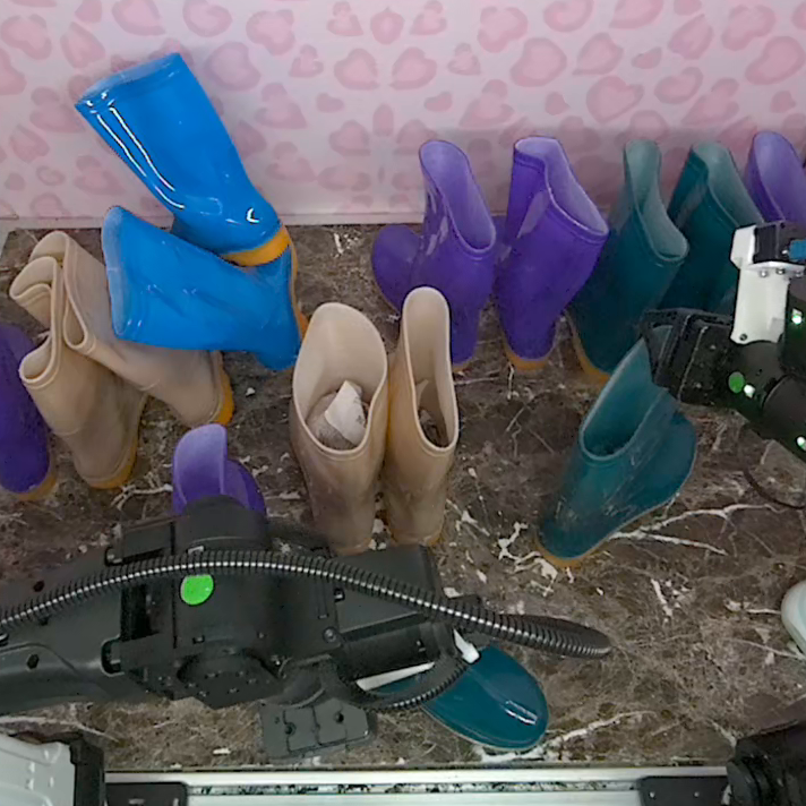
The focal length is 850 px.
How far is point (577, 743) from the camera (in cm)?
79.7
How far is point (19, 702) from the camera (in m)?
0.387
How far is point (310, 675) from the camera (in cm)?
45.1
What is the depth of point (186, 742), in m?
0.802
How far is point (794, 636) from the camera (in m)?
0.847
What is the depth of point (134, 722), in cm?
81.2
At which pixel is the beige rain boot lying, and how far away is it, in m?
(342, 363), 0.834 m
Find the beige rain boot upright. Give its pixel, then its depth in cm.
(421, 435), 70.3 cm
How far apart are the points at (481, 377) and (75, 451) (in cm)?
48.9
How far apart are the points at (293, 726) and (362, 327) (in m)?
0.357
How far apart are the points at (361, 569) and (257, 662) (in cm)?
7.5
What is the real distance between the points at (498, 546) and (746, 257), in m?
0.432
